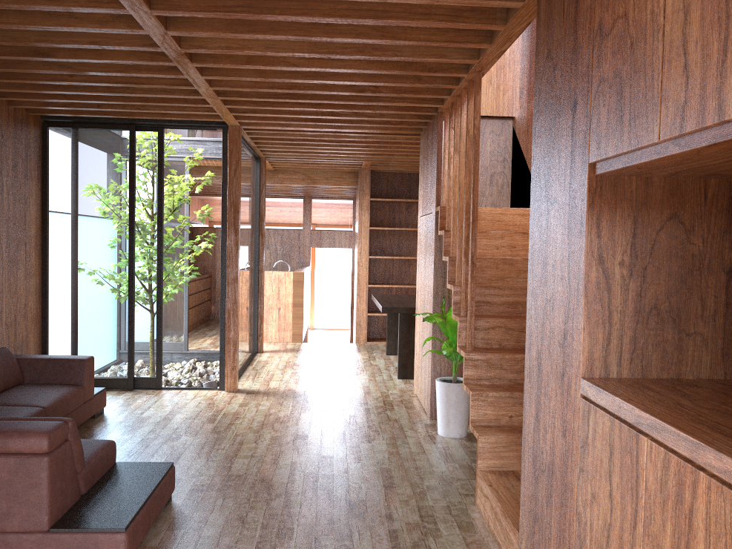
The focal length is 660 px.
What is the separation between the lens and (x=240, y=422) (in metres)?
4.76

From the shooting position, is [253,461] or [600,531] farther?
[253,461]

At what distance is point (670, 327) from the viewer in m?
1.99

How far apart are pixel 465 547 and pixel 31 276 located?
14.0ft

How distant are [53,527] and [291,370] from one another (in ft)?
13.9

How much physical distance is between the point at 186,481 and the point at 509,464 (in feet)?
5.65

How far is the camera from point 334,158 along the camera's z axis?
7582mm

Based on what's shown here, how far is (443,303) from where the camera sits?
182 inches

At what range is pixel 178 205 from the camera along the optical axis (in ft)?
21.4

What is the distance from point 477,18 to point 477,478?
2202mm

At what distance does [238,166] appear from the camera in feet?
18.5

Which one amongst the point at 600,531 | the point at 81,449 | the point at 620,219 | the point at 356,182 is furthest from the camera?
the point at 356,182

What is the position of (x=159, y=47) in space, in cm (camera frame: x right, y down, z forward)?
(-107, -117, 341)

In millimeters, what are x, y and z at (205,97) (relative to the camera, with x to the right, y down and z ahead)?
(-1112, -1222, 4554)

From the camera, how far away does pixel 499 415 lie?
3.52 m

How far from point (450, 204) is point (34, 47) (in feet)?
8.84

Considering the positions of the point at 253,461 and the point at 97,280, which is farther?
the point at 97,280

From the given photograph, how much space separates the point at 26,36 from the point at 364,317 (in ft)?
19.2

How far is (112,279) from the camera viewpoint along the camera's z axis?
5658mm

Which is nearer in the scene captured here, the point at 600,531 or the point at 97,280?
the point at 600,531

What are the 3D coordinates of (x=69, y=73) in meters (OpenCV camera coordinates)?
(-1.78, -1.21, 3.97)

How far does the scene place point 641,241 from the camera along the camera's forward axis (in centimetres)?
197

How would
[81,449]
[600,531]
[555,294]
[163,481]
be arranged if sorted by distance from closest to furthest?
[600,531]
[555,294]
[81,449]
[163,481]
